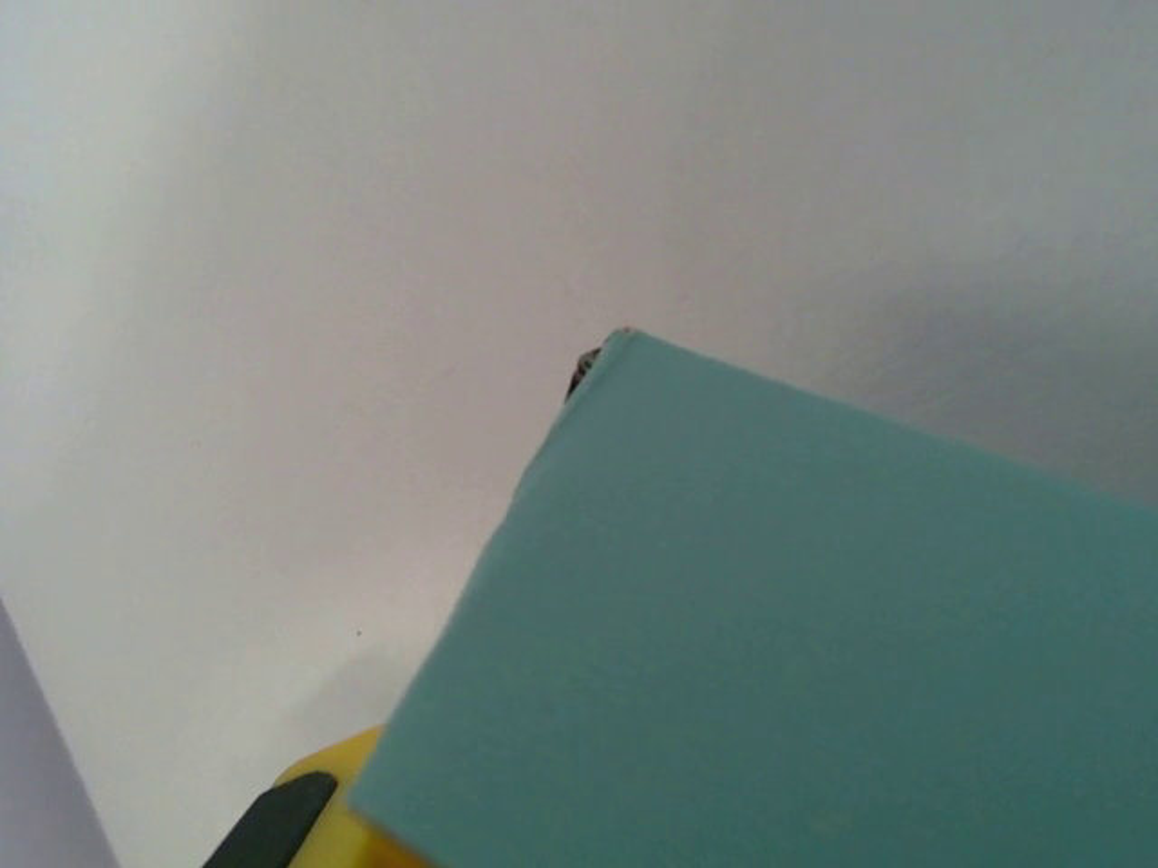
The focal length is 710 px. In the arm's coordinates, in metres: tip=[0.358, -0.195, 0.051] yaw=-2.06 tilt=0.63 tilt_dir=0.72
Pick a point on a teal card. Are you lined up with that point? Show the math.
Teal card: at (797, 633)
Going straight down, the gripper lands at: (701, 597)
Offset right in the picture: about 0.031 m
Offset up in the picture: about 0.028 m, after correcting for the viewing angle (in raw pixels, the point is below the landing spot)
Picture right, in the arm's axes = (cos(yaw), sin(yaw)) = (cos(-2.06), sin(-2.06)) = (-0.470, -0.883)
Picture up, in the arm's axes = (-sin(yaw), cos(yaw)) = (0.883, -0.470)
Move = offset right * picture right + offset up * picture up = 0.031 * (-0.470, -0.883) + 0.028 * (0.883, -0.470) = (0.010, -0.041) m
Target = tip + move = (0.358, -0.195) + (0.010, -0.041) = (0.368, -0.236) m
Length of the move = sqrt(0.010^2 + (-0.041)^2) = 0.042 m
Lined up (within 0.02 m)? 0.042 >= 0.02, so no
